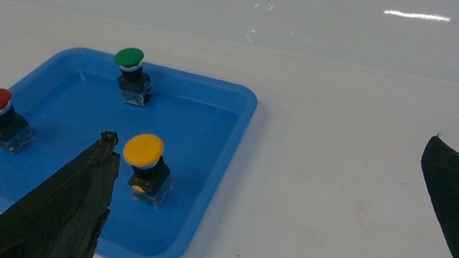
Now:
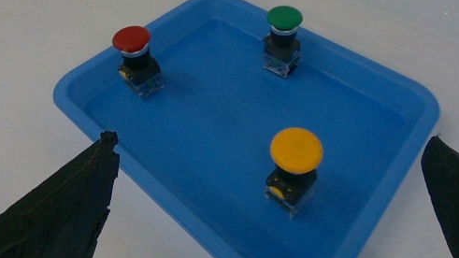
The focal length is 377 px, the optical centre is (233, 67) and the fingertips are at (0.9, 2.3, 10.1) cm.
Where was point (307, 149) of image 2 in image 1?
[151, 146]
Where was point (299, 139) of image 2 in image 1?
[144, 141]
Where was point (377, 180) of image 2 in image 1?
[215, 161]
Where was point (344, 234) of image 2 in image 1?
[194, 204]
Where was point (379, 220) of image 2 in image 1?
[217, 187]
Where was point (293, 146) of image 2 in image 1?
[139, 147]
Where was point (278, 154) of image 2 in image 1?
[129, 156]
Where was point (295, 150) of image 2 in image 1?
[142, 150]
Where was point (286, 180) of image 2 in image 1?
[143, 177]
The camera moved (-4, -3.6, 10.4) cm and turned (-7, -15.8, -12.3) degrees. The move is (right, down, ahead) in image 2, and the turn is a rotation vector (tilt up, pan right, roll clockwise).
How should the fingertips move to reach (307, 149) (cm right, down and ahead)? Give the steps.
In image 1: (151, 146)
Lens distortion: small
Corrected for the turn = (151, 146) rotated by (7, 15.8, 12.3) degrees = (247, 90)
Parallax in x = 247 - 307 = -60 px
Pixels from centre = 247 - 233 = 14 px
Depth = (focal length * move right - pixels from centre * move ahead) / parallax = (377 * (-4) - 14 * 10.4) / (-60) = (-1508 - 145.6) / (-60) = -1653.6 / (-60) = 27.6 cm
Right of the camera = (x - centre x) * depth / focal length = (307 - 233) * 27.6 / 377 = 5.4 cm
Down from the camera = (y - centre y) * depth / focal length = (149 - 67) * 27.6 / 377 = 6.0 cm
Offset = (right, down, depth) - fingertips = (5.4, 6.0, 27.6) - (0.9, 2.3, 10.1) = (4.5, 3.7, 17.5) cm
Between the fingers? no
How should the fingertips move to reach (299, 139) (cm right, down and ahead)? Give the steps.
In image 1: (144, 141)
Lens distortion: small
Corrected for the turn = (144, 141) rotated by (7, 15.8, 12.3) degrees = (241, 84)
Parallax in x = 241 - 299 = -58 px
Pixels from centre = 241 - 233 = 8 px
Depth = (focal length * move right - pixels from centre * move ahead) / parallax = (377 * (-4) - 8 * 10.4) / (-58) = (-1508 - 83.2) / (-58) = -1591.2 / (-58) = 27.4 cm
Right of the camera = (x - centre x) * depth / focal length = (299 - 233) * 27.4 / 377 = 4.8 cm
Down from the camera = (y - centre y) * depth / focal length = (139 - 67) * 27.4 / 377 = 5.2 cm
Offset = (right, down, depth) - fingertips = (4.8, 5.2, 27.4) - (0.9, 2.3, 10.1) = (3.9, 2.9, 17.3) cm
Between the fingers? no
